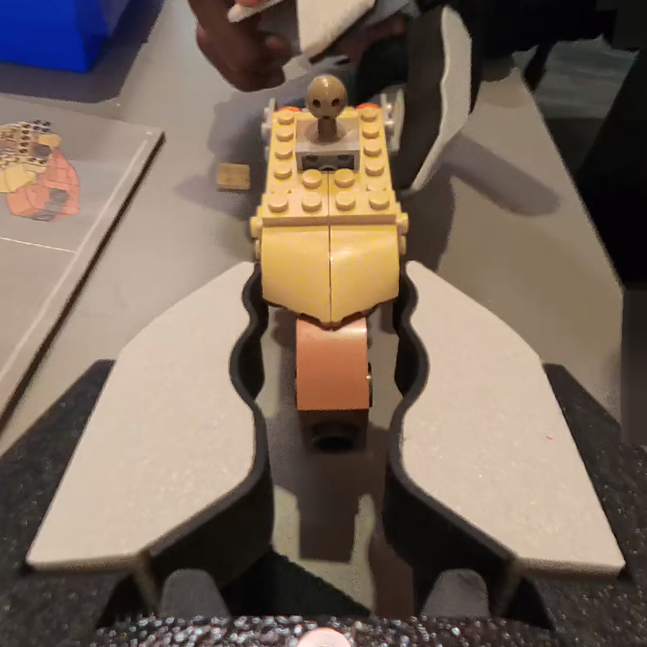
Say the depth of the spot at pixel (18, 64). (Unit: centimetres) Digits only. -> 29.1
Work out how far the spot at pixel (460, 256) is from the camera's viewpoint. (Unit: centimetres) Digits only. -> 25.1
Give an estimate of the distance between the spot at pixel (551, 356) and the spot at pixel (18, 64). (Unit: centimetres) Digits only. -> 32.3
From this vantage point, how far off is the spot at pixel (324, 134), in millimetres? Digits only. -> 130
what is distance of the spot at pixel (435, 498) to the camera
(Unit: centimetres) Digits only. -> 6.9
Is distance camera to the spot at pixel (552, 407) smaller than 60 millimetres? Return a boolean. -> false
